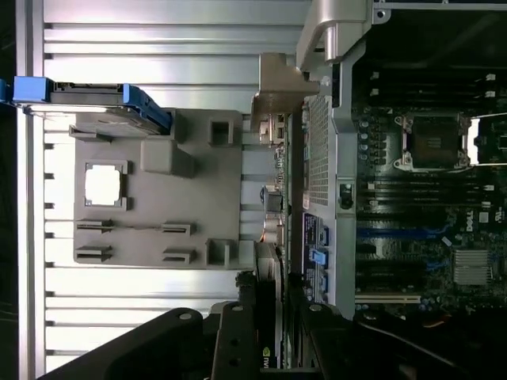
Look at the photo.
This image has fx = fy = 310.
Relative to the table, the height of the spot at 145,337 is 321 millimeters.
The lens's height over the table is 406 millimeters.
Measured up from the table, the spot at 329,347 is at 323 millimeters.
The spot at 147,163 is 142 millimeters above the table.
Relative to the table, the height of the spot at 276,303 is 271 millimeters.
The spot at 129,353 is 328 millimeters above the table.
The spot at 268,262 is 258 millimeters above the table.
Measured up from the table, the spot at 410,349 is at 319 millimeters.
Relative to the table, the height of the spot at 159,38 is 0 millimeters.
